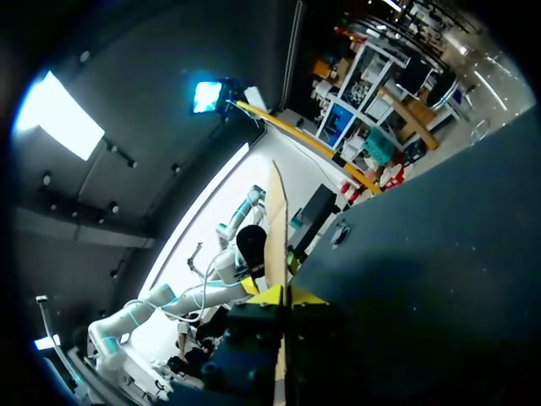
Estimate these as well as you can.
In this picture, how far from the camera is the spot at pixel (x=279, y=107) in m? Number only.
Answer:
3.43
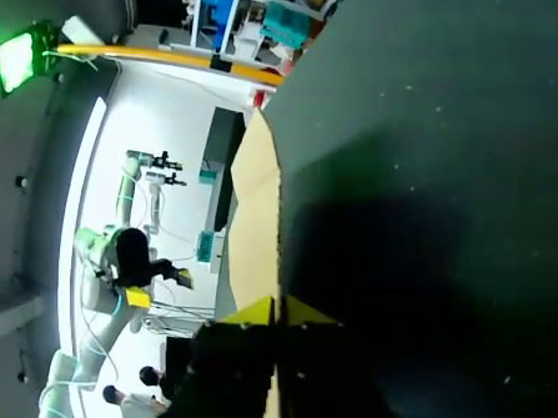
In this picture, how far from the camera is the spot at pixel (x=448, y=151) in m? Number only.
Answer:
0.11
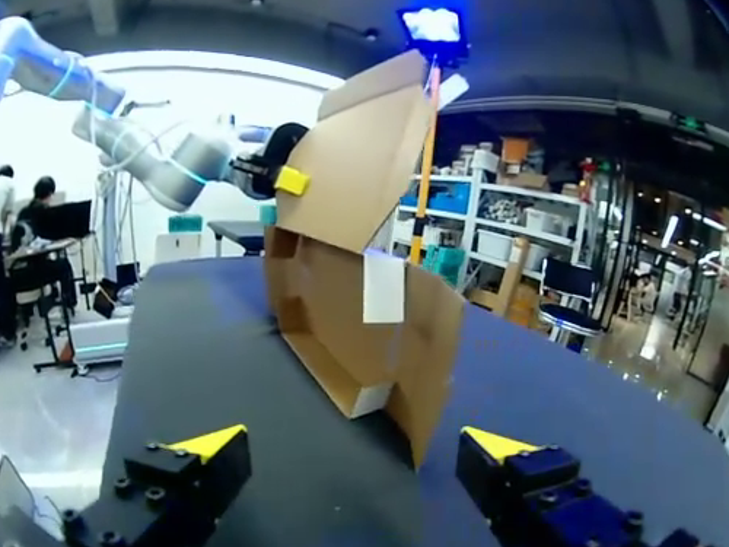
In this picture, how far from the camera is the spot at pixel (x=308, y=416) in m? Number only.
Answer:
0.24
